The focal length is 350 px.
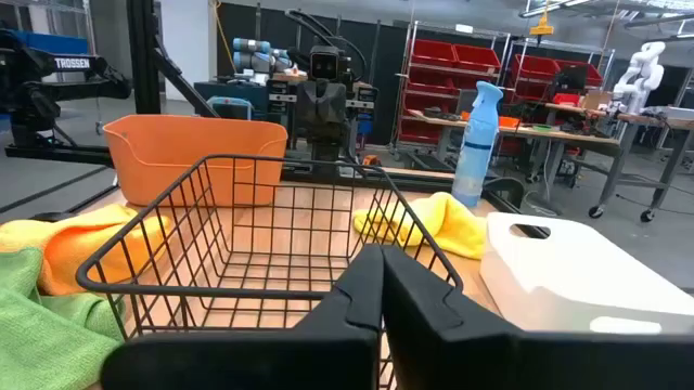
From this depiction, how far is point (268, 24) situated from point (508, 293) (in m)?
4.107

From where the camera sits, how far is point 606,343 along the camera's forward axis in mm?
35

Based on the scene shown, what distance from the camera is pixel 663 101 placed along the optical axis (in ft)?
13.452

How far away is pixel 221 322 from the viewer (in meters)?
0.337

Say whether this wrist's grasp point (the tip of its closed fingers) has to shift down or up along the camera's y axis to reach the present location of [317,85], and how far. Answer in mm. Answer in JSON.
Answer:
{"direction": "up", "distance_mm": 193}

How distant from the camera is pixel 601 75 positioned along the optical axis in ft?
14.176

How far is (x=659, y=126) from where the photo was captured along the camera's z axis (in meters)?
2.996

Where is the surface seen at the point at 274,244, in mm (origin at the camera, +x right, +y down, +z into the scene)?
(-102, 65, 486)

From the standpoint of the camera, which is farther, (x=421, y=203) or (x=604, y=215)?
(x=604, y=215)

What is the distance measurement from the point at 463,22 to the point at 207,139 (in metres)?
4.278

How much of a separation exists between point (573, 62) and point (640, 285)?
15.824 feet

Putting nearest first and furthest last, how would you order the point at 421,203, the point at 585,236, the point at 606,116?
the point at 585,236
the point at 421,203
the point at 606,116

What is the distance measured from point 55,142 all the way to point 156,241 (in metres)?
0.558

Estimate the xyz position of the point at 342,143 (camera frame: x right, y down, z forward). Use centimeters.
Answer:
(-1.4, -11.1, 73.6)

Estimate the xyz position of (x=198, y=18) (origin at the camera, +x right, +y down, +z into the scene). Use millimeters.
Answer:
(-1729, -2055, 4028)

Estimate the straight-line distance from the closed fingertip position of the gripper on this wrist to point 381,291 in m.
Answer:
0.035

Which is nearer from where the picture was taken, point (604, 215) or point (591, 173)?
point (604, 215)

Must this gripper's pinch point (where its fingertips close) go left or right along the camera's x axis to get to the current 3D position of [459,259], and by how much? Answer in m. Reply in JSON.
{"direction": "right", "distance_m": 0.148}

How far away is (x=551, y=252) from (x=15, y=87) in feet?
3.180

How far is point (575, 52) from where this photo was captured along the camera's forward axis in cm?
424.4

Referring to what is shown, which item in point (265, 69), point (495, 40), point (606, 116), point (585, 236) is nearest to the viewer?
point (585, 236)

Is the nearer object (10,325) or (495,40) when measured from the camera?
(10,325)

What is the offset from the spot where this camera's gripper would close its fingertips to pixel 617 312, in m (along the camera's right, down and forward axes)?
(0.208, 0.076, 0.174)

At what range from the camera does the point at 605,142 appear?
9.750 ft

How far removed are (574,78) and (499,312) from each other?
4.435 metres

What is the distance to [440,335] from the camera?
0.058 meters

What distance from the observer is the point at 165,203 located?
1.798 feet
